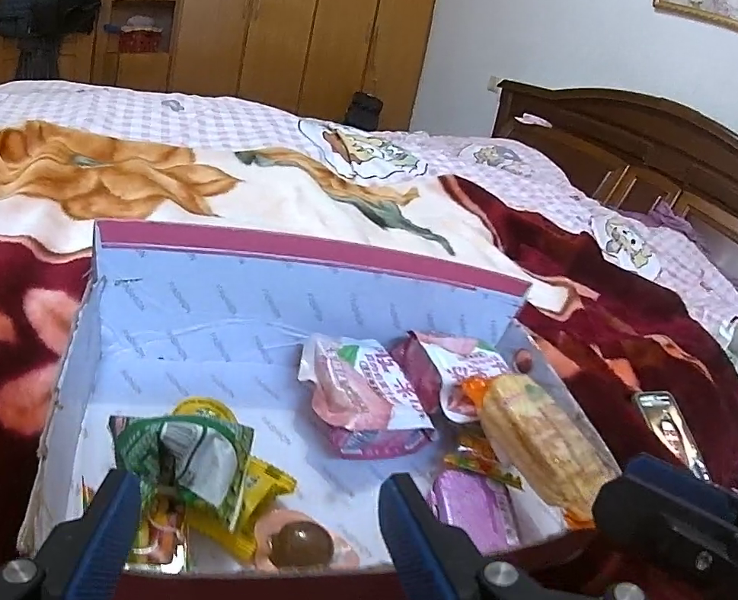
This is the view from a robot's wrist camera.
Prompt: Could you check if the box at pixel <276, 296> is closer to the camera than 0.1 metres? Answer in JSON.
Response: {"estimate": false}

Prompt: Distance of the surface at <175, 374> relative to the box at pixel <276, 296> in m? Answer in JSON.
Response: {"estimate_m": 0.076}

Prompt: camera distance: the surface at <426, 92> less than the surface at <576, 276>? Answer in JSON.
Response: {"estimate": false}

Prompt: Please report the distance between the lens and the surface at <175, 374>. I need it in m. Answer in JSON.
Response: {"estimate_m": 0.252}

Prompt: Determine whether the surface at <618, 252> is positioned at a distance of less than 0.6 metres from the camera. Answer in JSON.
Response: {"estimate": false}

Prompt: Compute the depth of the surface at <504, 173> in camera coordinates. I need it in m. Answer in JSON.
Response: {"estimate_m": 1.241}

